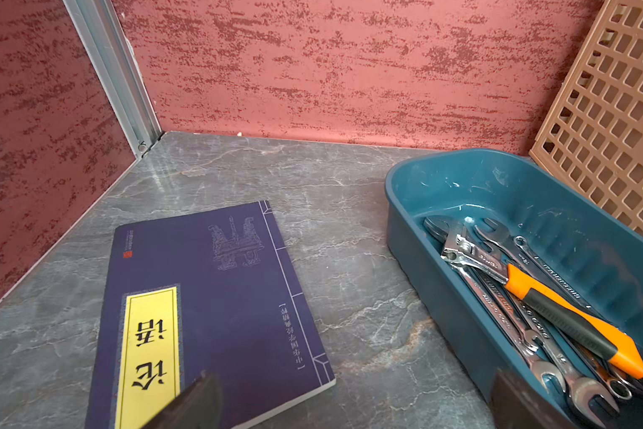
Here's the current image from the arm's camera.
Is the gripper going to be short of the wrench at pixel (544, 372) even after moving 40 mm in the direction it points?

yes

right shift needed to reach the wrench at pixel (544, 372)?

yes

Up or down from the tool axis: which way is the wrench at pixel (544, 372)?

down

